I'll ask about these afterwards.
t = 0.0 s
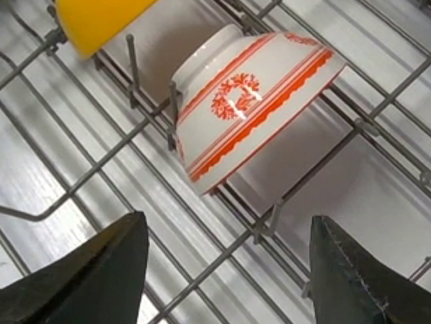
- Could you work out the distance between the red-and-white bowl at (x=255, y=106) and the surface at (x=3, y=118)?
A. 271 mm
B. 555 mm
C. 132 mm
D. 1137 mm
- A. 271 mm
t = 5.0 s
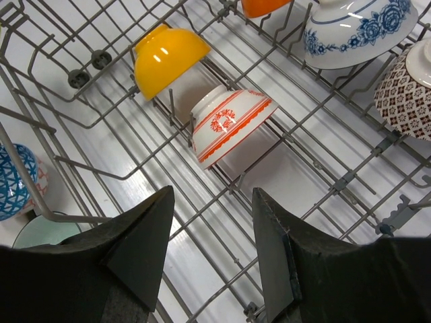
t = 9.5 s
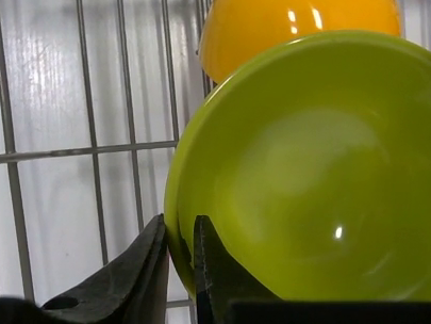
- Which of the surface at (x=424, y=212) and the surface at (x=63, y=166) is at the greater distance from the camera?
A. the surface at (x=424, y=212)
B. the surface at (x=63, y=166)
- B. the surface at (x=63, y=166)
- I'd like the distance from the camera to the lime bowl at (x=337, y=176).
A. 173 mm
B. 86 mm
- A. 173 mm
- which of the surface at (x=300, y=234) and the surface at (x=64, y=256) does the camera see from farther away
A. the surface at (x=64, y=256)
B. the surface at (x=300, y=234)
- A. the surface at (x=64, y=256)
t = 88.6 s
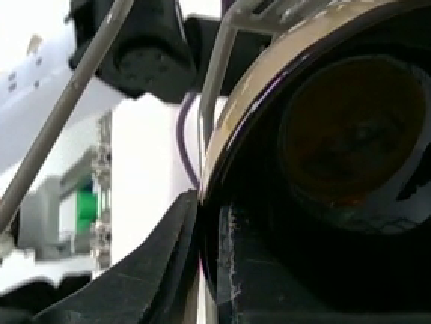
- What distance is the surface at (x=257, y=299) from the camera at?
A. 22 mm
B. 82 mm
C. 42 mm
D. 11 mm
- B. 82 mm
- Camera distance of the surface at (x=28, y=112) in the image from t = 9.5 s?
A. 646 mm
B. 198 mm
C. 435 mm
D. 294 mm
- D. 294 mm
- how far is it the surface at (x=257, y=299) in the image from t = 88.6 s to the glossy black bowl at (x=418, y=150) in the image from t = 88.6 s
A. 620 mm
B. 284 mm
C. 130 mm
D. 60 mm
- C. 130 mm
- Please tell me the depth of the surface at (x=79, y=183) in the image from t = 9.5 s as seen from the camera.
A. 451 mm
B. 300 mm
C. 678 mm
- B. 300 mm
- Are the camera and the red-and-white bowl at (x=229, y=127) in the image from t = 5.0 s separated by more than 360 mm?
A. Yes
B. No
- B. No
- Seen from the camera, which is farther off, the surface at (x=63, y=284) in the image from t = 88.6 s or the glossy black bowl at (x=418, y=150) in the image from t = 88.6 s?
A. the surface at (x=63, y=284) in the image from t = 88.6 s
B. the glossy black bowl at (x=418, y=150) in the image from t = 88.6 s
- A. the surface at (x=63, y=284) in the image from t = 88.6 s
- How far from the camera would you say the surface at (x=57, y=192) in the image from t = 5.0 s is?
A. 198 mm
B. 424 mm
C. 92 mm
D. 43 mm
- B. 424 mm
